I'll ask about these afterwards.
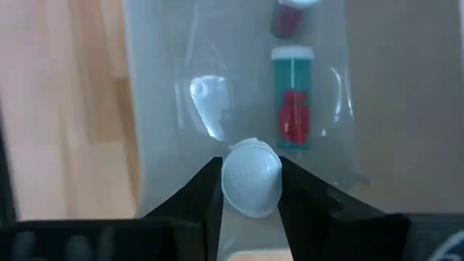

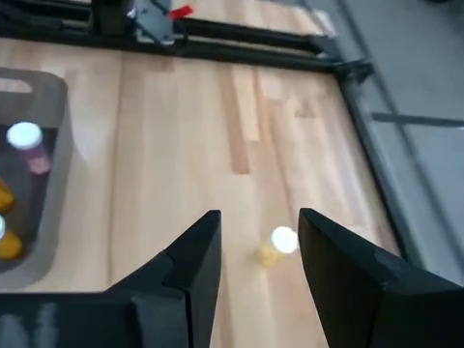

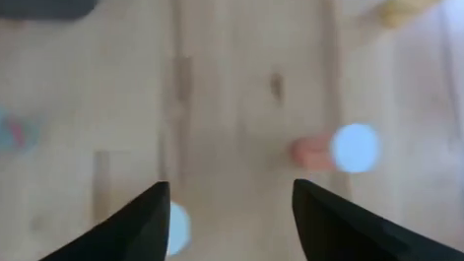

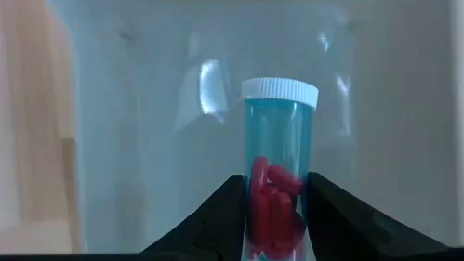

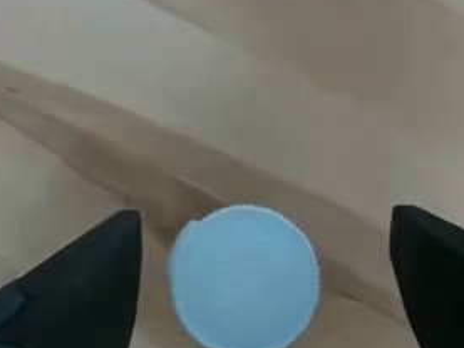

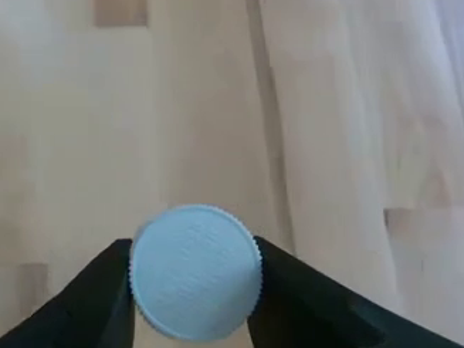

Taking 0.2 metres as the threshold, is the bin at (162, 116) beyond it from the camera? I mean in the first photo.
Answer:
no
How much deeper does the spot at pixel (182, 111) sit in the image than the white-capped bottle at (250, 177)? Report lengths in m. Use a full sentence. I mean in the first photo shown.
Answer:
Measured from the camera, the spot at pixel (182, 111) sits behind the white-capped bottle at (250, 177) by 0.08 metres.
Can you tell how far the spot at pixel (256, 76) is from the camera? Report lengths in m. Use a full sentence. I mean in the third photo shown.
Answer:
Looking through the camera, the spot at pixel (256, 76) is about 0.23 metres away.
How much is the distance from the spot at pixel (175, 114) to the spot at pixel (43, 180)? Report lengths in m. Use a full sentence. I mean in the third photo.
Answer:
The actual distance between the spot at pixel (175, 114) and the spot at pixel (43, 180) is close to 0.09 metres.
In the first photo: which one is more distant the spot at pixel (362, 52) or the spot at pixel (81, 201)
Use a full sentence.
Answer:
Looking at the spot at pixel (362, 52) and the spot at pixel (81, 201), the one further back is the spot at pixel (81, 201).
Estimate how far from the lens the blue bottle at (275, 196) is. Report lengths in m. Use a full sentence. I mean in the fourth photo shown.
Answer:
Looking through the camera, the blue bottle at (275, 196) is about 0.09 metres away.
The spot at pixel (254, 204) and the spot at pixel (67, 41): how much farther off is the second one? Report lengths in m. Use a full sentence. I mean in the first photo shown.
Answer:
Depth-wise, the spot at pixel (67, 41) exceeds the spot at pixel (254, 204) by 0.09 metres.
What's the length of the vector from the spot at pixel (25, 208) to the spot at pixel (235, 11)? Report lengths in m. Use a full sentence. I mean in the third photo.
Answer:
The spot at pixel (25, 208) and the spot at pixel (235, 11) are 0.19 metres apart.
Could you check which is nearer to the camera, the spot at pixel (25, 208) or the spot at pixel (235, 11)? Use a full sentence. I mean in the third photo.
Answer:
Depth-wise, of the spot at pixel (25, 208) and the spot at pixel (235, 11), the nearer is the spot at pixel (25, 208).
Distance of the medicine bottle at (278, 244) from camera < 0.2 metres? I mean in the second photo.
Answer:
no
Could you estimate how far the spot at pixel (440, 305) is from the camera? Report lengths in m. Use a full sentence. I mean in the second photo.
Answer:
The distance between the camera and the spot at pixel (440, 305) comes out to 0.05 metres.
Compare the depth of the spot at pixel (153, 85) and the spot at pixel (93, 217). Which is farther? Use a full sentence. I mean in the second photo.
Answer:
Comparing the spot at pixel (153, 85) with the spot at pixel (93, 217), the object at greater depth is the spot at pixel (153, 85).
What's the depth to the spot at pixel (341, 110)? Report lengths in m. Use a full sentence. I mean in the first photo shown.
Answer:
In camera coordinates, the spot at pixel (341, 110) has a depth of 0.16 metres.
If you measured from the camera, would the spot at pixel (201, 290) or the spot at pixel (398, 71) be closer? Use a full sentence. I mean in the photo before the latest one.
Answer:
Of the spot at pixel (398, 71) and the spot at pixel (201, 290), the one nearer the lens is the spot at pixel (201, 290).
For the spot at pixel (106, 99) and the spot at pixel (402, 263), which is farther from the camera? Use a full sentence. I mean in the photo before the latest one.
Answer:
Seen from the camera, of the spot at pixel (106, 99) and the spot at pixel (402, 263) the further one is the spot at pixel (106, 99).
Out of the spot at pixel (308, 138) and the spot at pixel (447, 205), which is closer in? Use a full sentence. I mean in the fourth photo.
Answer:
The spot at pixel (308, 138) and the spot at pixel (447, 205) differ in depth, and the closer of them is the spot at pixel (308, 138).
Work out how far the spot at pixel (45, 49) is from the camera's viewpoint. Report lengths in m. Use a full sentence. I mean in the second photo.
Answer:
The depth of the spot at pixel (45, 49) is 0.43 metres.
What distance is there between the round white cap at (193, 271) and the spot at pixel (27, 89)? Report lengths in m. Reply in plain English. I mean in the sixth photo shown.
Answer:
Straight-line distance, the round white cap at (193, 271) to the spot at pixel (27, 89): 0.13 metres.
